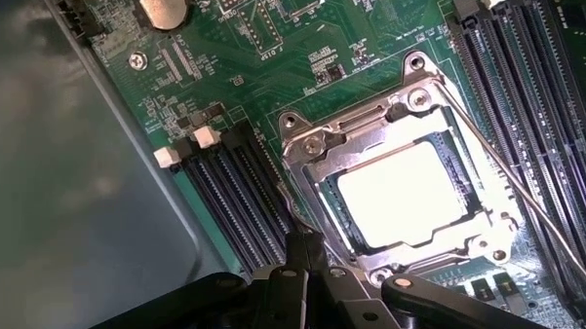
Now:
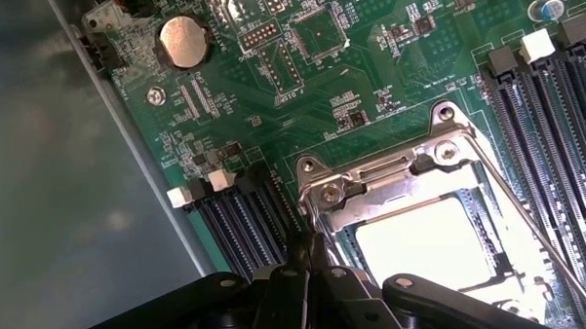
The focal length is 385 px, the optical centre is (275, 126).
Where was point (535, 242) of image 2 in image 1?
[501, 180]
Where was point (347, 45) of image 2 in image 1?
[322, 1]
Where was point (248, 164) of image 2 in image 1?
[231, 124]
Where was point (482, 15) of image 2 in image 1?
out of view
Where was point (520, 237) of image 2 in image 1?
[487, 176]
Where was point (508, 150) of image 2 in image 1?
[474, 95]
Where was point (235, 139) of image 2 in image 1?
[218, 100]
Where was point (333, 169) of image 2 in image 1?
[314, 123]
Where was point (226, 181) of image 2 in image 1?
[212, 137]
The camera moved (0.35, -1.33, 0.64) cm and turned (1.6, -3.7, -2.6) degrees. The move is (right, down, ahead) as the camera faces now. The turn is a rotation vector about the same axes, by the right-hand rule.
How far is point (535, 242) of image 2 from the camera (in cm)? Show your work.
Match in image 1: (501, 180)
Lens distortion: small
With the camera's turn undone = (501, 180) rotated by (-1.6, 3.7, 2.6) degrees = (534, 205)
Disparity in y = 205 - 242 = -37 px
Pixels from centre = 205 - 126 = 79 px
Depth = (focal length * move down - pixels from centre * move ahead) / disparity = (385 * (-1.33) - 79 * 0.64) / (-37) = (-512.05 - 50.56) / (-37) = -562.61 / (-37) = 15.2 cm
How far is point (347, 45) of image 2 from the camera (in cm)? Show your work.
Match in image 1: (322, 1)
Lens distortion: small
With the camera's turn undone = (322, 1) rotated by (-1.6, 3.7, 2.6) degrees = (352, 14)
Disparity in y = 14 - 45 = -31 px
Pixels from centre = 14 - 126 = -112 px
Depth = (focal length * move down - pixels from centre * move ahead) / disparity = (385 * (-1.33) - (-112) * 0.64) / (-31) = (-512.05 - (-71.68)) / (-31) = -440.37 / (-31) = 14.2 cm
